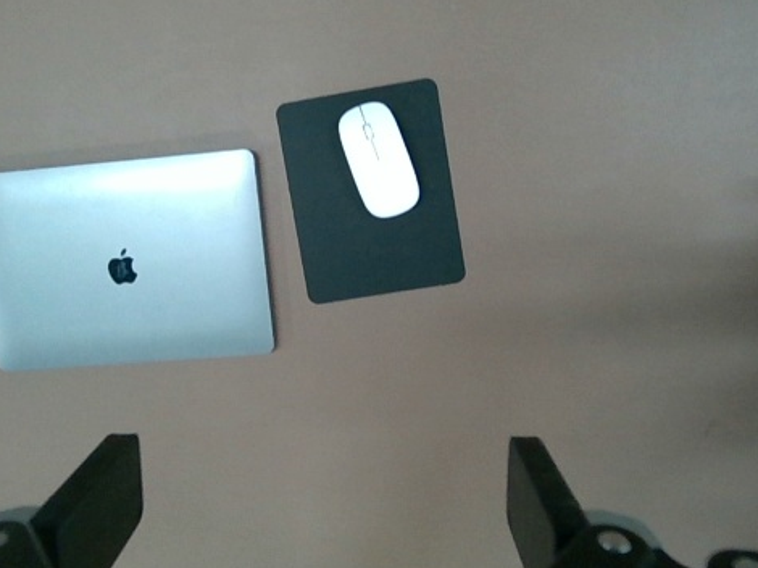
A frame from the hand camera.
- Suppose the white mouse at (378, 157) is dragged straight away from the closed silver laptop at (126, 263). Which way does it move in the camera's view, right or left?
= right
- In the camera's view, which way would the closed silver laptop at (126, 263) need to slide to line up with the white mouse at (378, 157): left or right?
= right
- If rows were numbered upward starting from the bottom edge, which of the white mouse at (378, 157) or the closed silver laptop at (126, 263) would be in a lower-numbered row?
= the closed silver laptop
